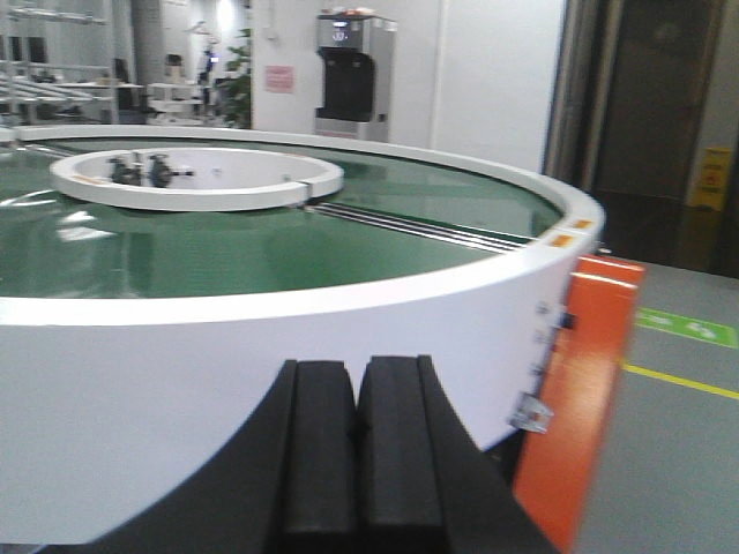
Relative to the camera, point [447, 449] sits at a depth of 0.09 m.
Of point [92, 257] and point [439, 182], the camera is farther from point [439, 182].
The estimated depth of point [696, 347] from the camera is 2.45 m.
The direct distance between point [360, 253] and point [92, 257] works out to 0.36 m.
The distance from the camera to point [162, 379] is 0.48 m.
